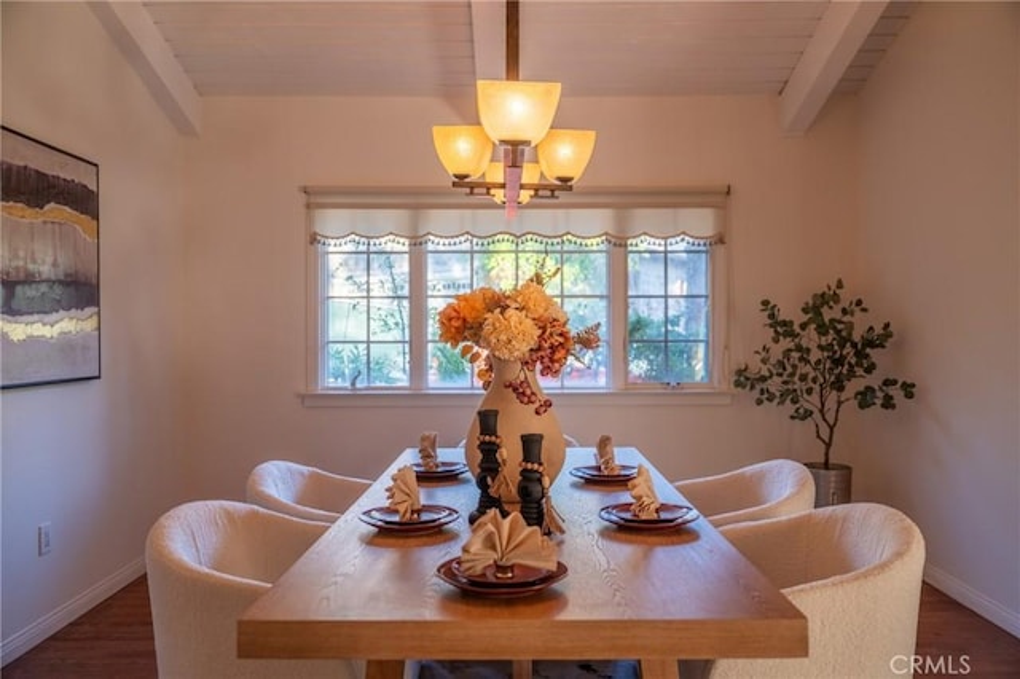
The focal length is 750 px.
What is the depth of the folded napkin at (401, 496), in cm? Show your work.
Endpoints: (400, 467), (406, 520)
Physical size ≈ 13.2 cm
Size in the image = √((406 − 400)² + (520 − 467)²) = 53 px
Distance from the camera = focal length × physical size ÷ size in the image = 750 × 13.2 ÷ 53 = 186.8 cm
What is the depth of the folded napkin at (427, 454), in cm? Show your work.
Endpoints: (427, 432), (429, 471)
Physical size ≈ 13.4 cm
Size in the image = √((429 − 427)² + (471 − 432)²) = 39 px
Distance from the camera = focal length × physical size ÷ size in the image = 750 × 13.4 ÷ 39 = 257.7 cm
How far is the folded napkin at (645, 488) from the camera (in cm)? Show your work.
Endpoints: (639, 464), (647, 519)
Physical size ≈ 13.6 cm
Size in the image = √((647 − 639)² + (519 − 464)²) = 56 px
Distance from the camera = focal length × physical size ÷ size in the image = 750 × 13.6 ÷ 56 = 182.1 cm
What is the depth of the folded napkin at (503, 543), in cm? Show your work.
Endpoints: (459, 554), (557, 548)
Physical size ≈ 17.9 cm
Size in the image = √((557 − 459)² + (554 − 548)²) = 98 px
Distance from the camera = focal length × physical size ÷ size in the image = 750 × 17.9 ÷ 98 = 137.0 cm
